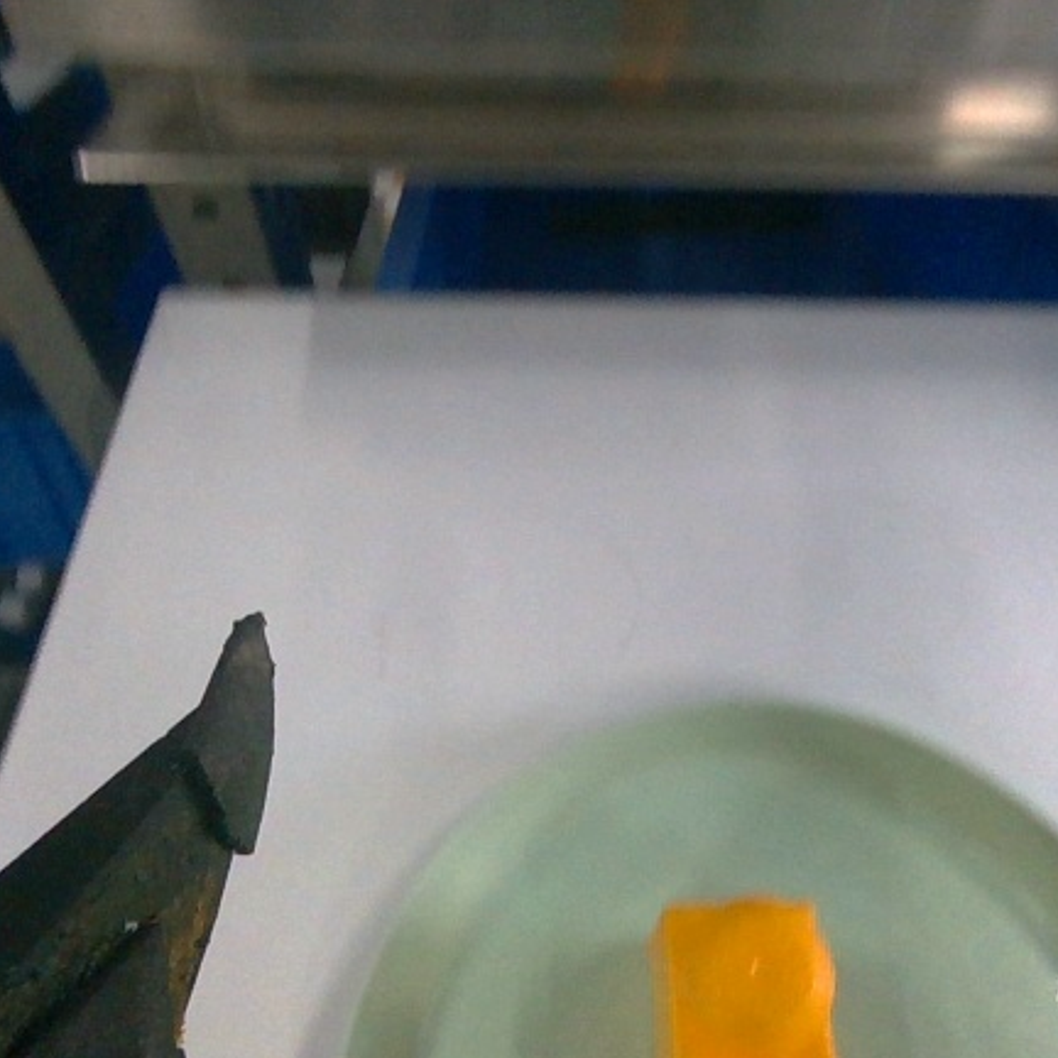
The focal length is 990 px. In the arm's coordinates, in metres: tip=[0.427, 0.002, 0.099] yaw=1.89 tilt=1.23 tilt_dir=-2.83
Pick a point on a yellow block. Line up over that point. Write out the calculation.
Yellow block: at (748, 988)
Where the gripper would land: (621, 1044)
Error right in the picture ≈ 0.022 m
Error up in the picture ≈ -0.002 m
Picture right, in the arm's axes = (cos(yaw), sin(yaw)) = (cos(1.89), sin(1.89)) = (-0.314, 0.949)
Picture up, in the arm's axes = (-sin(yaw), cos(yaw)) = (-0.949, -0.314)
Move = error right × picture right + error up × picture up = 0.022 × (-0.314, 0.949) + (-0.002) × (-0.949, -0.314) = (-0.005, 0.022) m
New position = tip + move = (0.427, 0.002) + (-0.005, 0.022) = (0.422, 0.024) m
Distance to move = √((-0.005)² + 0.022²) = 0.023 m
Lined up before moving (within 0.02 m)? 0.023 ≥ 0.02, so no
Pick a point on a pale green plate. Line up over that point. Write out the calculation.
Pale green plate: at (537, 931)
Where the gripper would land: (621, 1044)
Error right in the picture ≈ -0.018 m
Error up in the picture ≈ 0.024 m
Picture right, in the arm's axes = (cos(yaw), sin(yaw)) = (cos(1.89), sin(1.89)) = (-0.314, 0.949)
Picture up, in the arm's axes = (-sin(yaw), cos(yaw)) = (-0.949, -0.314)
Move = error right × picture right + error up × picture up = -0.018 × (-0.314, 0.949) + 0.024 × (-0.949, -0.314) = (-0.017, -0.025) m
New position = tip + move = (0.427, 0.002) + (-0.017, -0.025) = (0.410, -0.023) m
Distance to move = √((-0.017)² + (-0.025)²) = 0.030 m
Lined up before moving (within 0.02 m)? 0.030 ≥ 0.02, so no
